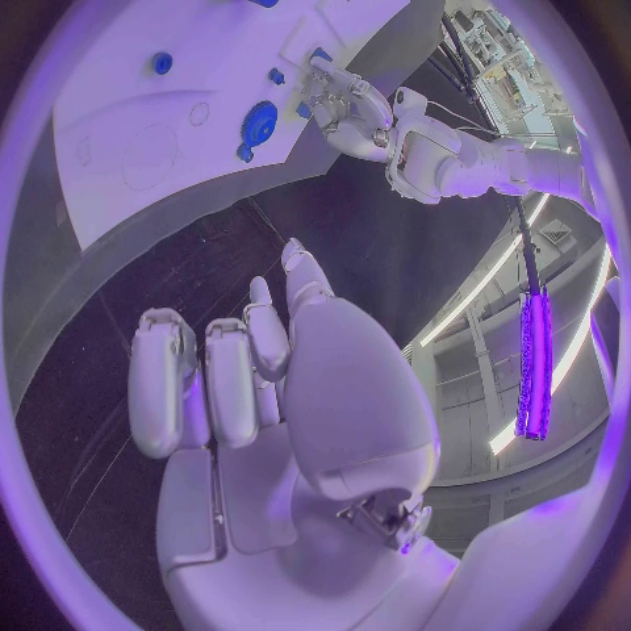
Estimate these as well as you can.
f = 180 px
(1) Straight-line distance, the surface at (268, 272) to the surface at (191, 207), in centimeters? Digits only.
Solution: 68
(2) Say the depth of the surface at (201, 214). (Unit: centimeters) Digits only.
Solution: 26
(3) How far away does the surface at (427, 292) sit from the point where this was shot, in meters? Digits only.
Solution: 1.07
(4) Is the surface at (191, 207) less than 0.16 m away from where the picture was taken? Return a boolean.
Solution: False
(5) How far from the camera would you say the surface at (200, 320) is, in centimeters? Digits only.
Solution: 66
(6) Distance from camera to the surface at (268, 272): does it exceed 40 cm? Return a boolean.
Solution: True
